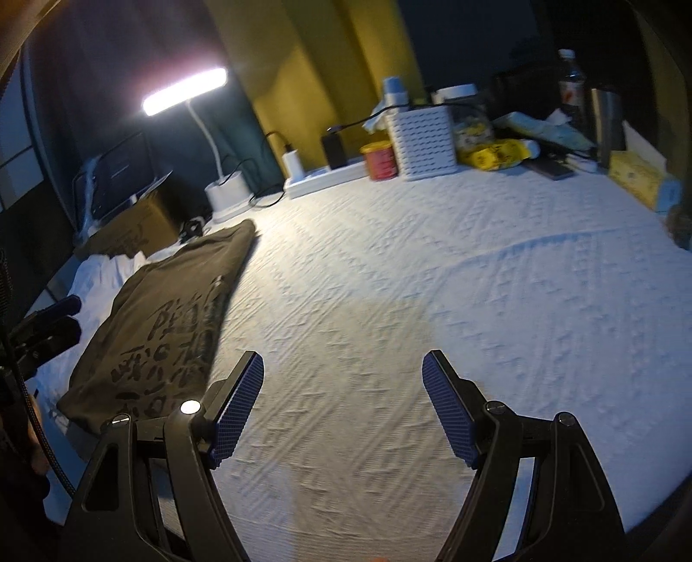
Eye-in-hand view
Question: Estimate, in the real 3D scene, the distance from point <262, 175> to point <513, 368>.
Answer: That's roughly 57.5 centimetres.

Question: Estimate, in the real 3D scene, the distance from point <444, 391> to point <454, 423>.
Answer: That's roughly 1.5 centimetres.

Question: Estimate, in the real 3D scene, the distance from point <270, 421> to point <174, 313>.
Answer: That's roughly 20.3 centimetres.

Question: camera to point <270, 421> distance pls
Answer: Close to 16.6 centimetres.

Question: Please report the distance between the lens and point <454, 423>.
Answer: The camera is 7.7 centimetres from point <454, 423>.

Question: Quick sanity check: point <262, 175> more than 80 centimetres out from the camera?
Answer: No

